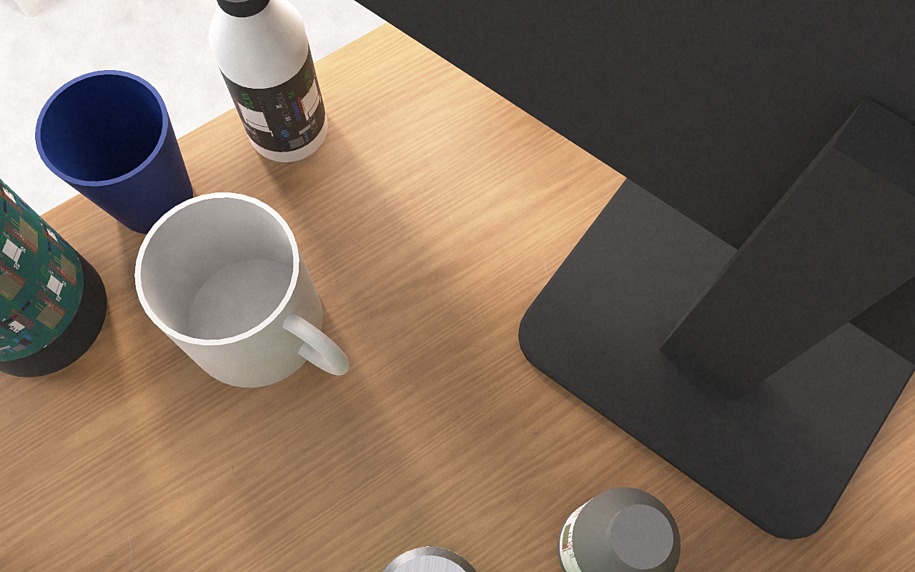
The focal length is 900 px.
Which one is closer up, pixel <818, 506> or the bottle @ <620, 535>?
bottle @ <620, 535>

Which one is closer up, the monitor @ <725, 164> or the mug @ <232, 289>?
monitor

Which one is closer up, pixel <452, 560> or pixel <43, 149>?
pixel <452, 560>

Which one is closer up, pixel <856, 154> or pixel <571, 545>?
pixel <856, 154>

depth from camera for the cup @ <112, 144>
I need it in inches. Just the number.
22.9

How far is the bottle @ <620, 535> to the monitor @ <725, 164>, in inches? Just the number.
7.1

